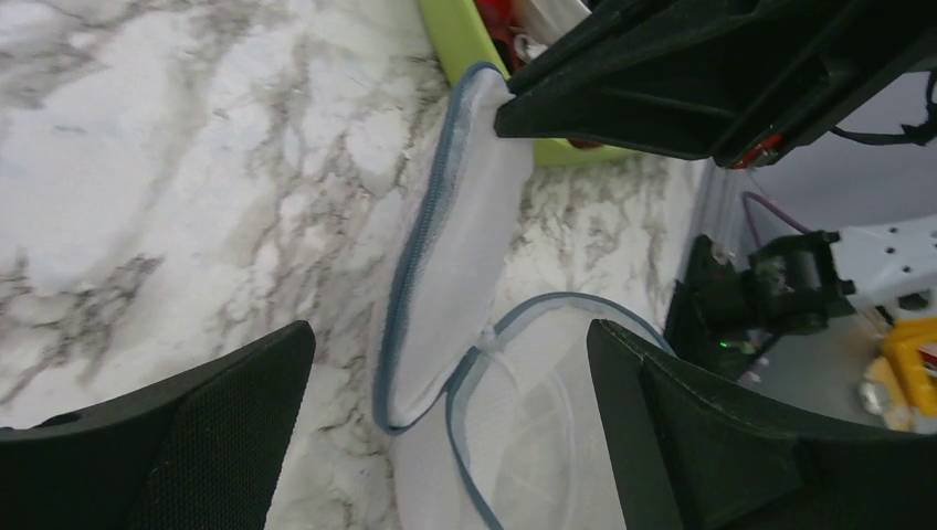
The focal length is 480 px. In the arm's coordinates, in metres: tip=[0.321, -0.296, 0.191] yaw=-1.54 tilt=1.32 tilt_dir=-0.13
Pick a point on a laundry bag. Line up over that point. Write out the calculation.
Laundry bag: at (486, 407)
Going straight down, the gripper lands at: (424, 342)
Gap right in the image ≈ 0.127 m
Gap up in the image ≈ 0.001 m
Image right, in the arm's axes = (cos(yaw), sin(yaw)) = (cos(-1.54), sin(-1.54)) = (0.031, -1.000)
Image up, in the arm's axes = (-sin(yaw), cos(yaw)) = (1.000, 0.031)
Move = gap right · image right + gap up · image up = 0.127 · (0.031, -1.000) + 0.001 · (1.000, 0.031) = (0.005, -0.127) m
New position = tip + move = (0.321, -0.296) + (0.005, -0.127) = (0.326, -0.423) m
Distance to move = √(0.005² + (-0.127)²) = 0.127 m
Lined up before the move (within 0.02 m)? 0.127 ≥ 0.02, so no
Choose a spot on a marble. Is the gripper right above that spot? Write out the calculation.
Marble: at (216, 122)
Going straight down, the gripper lands at: (424, 342)
Gap right in the image ≈ -0.079 m
Gap up in the image ≈ 0.166 m
Image right, in the arm's axes = (cos(yaw), sin(yaw)) = (cos(-1.54), sin(-1.54)) = (0.031, -1.000)
Image up, in the arm's axes = (-sin(yaw), cos(yaw)) = (1.000, 0.031)
Move = gap right · image right + gap up · image up = -0.079 · (0.031, -1.000) + 0.166 · (1.000, 0.031) = (0.164, 0.084) m
New position = tip + move = (0.321, -0.296) + (0.164, 0.084) = (0.485, -0.212) m
Distance to move = √(0.164² + 0.084²) = 0.184 m
Lined up (within 0.02 m)? 0.184 ≥ 0.02, so no
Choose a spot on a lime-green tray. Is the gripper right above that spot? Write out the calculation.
Lime-green tray: at (460, 38)
Going straight down, the gripper lands at: (424, 342)
Gap right in the image ≈ 0.068 m
Gap up in the image ≈ 0.272 m
Image right, in the arm's axes = (cos(yaw), sin(yaw)) = (cos(-1.54), sin(-1.54)) = (0.031, -1.000)
Image up, in the arm's axes = (-sin(yaw), cos(yaw)) = (1.000, 0.031)
Move = gap right · image right + gap up · image up = 0.068 · (0.031, -1.000) + 0.272 · (1.000, 0.031) = (0.274, -0.060) m
New position = tip + move = (0.321, -0.296) + (0.274, -0.060) = (0.595, -0.356) m
Distance to move = √(0.274² + (-0.060)²) = 0.280 m
Lined up (within 0.02 m)? 0.280 ≥ 0.02, so no
